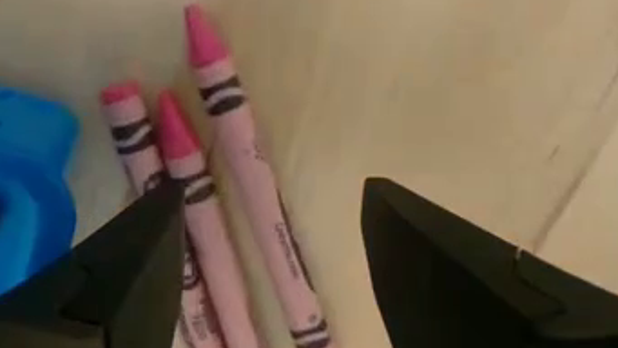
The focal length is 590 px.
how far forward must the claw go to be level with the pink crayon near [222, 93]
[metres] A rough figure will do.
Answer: 0.02
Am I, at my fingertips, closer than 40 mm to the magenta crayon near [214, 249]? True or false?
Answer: true
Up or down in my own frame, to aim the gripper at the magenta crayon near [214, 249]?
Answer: down
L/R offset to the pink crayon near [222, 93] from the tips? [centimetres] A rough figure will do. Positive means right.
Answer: -1
